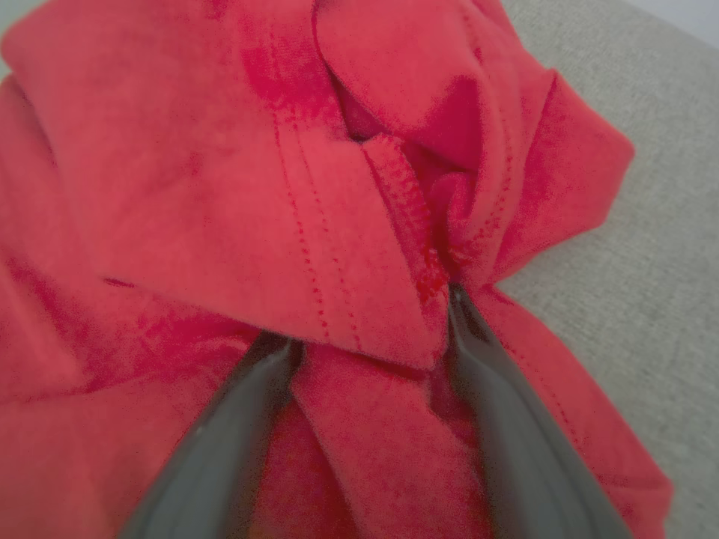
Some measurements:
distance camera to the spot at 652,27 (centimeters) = 12.0
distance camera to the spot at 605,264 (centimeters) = 8.6
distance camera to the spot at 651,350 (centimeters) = 7.7
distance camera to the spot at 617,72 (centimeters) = 11.0
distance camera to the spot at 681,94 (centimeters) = 10.7
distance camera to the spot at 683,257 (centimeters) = 8.5
